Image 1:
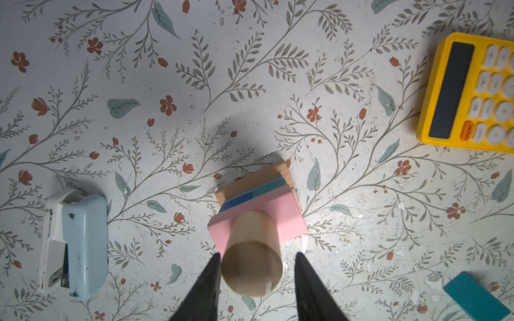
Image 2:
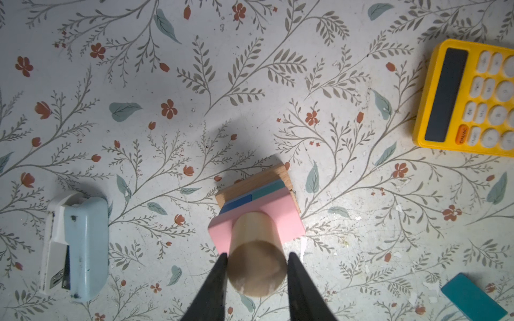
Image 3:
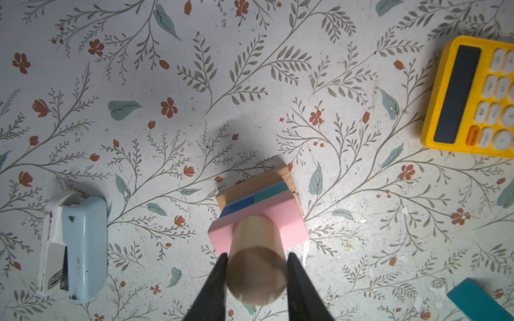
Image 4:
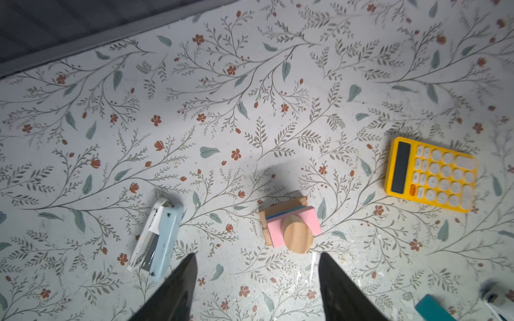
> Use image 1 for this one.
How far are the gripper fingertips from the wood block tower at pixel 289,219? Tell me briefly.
34 mm away.
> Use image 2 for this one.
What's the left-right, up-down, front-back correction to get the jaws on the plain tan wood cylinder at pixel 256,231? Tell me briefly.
That's 0 mm to the right, 14 mm up and 8 mm forward.
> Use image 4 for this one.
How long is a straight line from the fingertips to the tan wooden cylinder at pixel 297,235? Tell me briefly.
I estimate 102 mm.
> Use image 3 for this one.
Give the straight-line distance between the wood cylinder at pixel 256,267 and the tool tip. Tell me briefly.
approx 15 mm
